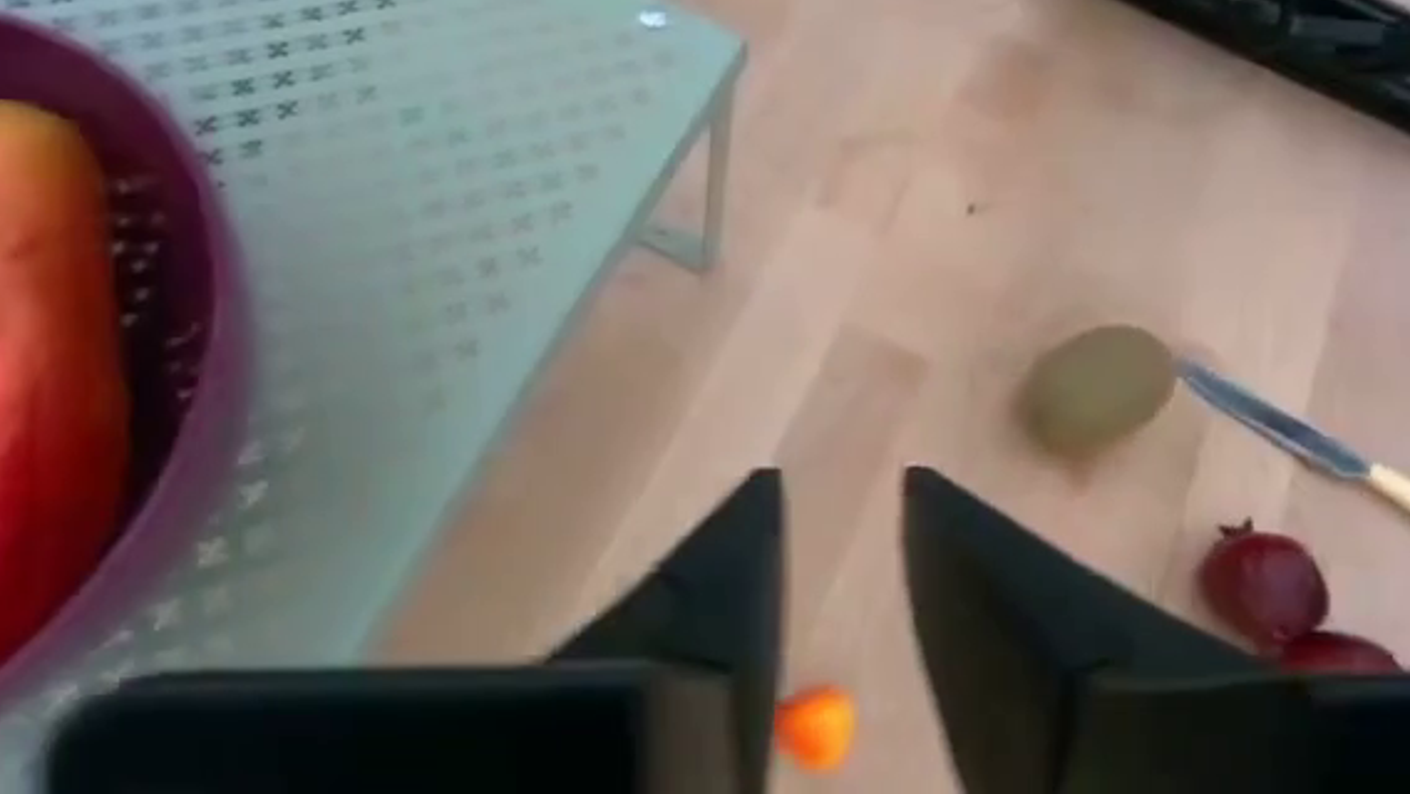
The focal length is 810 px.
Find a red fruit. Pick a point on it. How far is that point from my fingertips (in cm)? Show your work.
Where the fingertips would meet: at (835, 496), depth ≈ 11.0 cm
Red fruit: at (1264, 591), depth ≈ 34.0 cm
Ahead = object depth - fingertip depth = 34.0 - 11.0 = 23.0 cm
Right of the fingertips ≈ 20.5 cm
Down from the fingertips ≈ 8.2 cm
Distance = √(ahead² + right² + down²) = √(23.0² + 20.5² + 8.2²) = 31.9 cm
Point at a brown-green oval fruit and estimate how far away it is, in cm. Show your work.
Pixel: (1098, 385)
Edges: (1026, 423), (1169, 352)
Size in the image = √((1169 - 1026)² + (423 - 352)²) = 160 px
True size ≈ 7.1 cm
Depth = focal length · true size / size in the image = 810 · 7.1 / 160 = 35.9 cm
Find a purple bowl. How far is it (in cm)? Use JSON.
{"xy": [177, 276], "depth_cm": 17.1}
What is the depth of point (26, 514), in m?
0.137
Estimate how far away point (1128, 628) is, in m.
0.063
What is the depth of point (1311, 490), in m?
0.400
